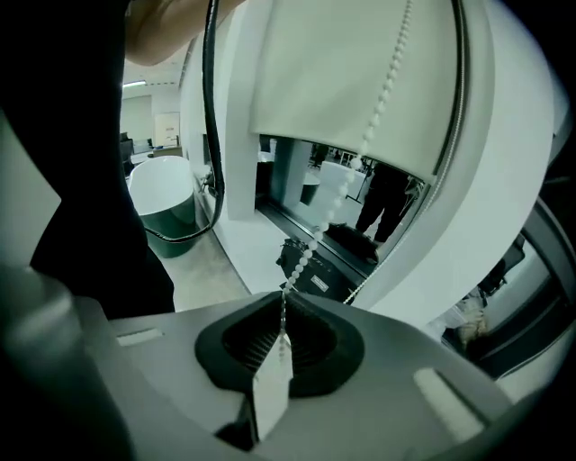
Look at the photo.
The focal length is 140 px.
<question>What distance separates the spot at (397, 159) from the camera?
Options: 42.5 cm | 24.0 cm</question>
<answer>24.0 cm</answer>
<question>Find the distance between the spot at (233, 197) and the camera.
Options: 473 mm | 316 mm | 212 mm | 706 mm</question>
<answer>706 mm</answer>
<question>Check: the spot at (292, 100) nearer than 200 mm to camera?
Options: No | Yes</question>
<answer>No</answer>
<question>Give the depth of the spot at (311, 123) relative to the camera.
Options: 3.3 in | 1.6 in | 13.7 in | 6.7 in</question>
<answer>13.7 in</answer>
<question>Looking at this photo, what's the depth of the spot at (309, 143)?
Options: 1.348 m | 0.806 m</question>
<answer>0.806 m</answer>
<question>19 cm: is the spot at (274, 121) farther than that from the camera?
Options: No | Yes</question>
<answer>Yes</answer>
